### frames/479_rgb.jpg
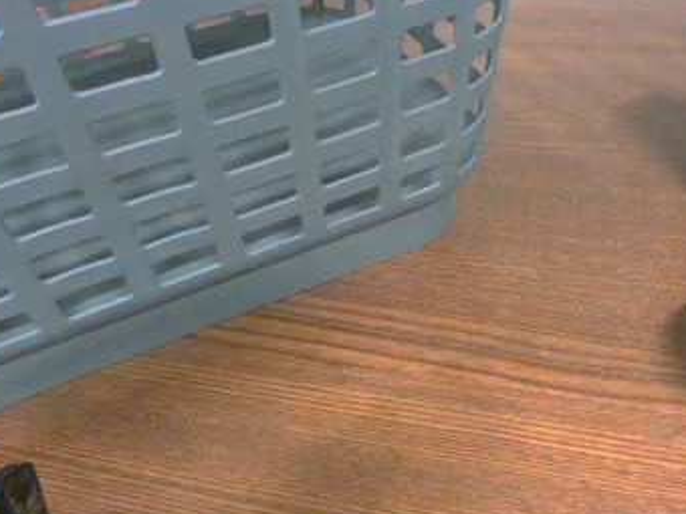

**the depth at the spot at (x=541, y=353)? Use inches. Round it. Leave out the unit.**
11

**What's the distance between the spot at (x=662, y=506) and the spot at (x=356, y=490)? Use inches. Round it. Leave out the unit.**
4

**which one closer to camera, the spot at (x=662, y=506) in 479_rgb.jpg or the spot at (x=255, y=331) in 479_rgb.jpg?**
spot at (x=662, y=506) in 479_rgb.jpg

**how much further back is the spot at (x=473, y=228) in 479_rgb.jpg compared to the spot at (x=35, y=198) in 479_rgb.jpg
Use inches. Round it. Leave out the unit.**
5

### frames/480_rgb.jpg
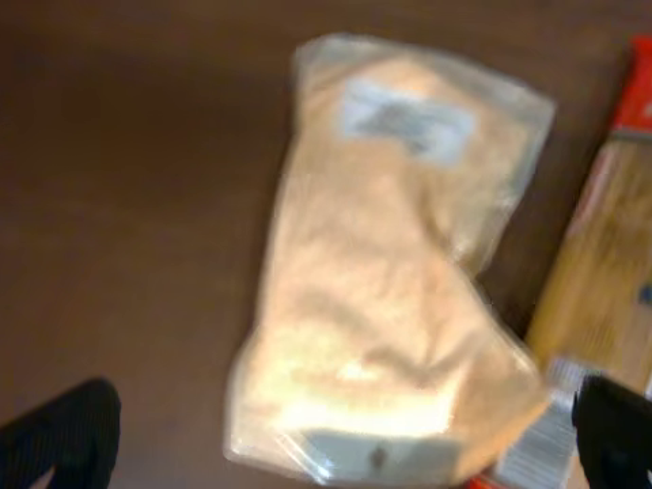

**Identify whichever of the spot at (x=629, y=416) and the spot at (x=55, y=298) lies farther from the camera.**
spot at (x=55, y=298)

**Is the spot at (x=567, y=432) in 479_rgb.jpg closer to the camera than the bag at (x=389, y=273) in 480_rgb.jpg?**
No.

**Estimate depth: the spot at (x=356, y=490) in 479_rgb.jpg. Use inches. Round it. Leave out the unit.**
10

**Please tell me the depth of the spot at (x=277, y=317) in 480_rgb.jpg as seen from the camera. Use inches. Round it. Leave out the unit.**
9

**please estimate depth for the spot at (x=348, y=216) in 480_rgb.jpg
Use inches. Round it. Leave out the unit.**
9

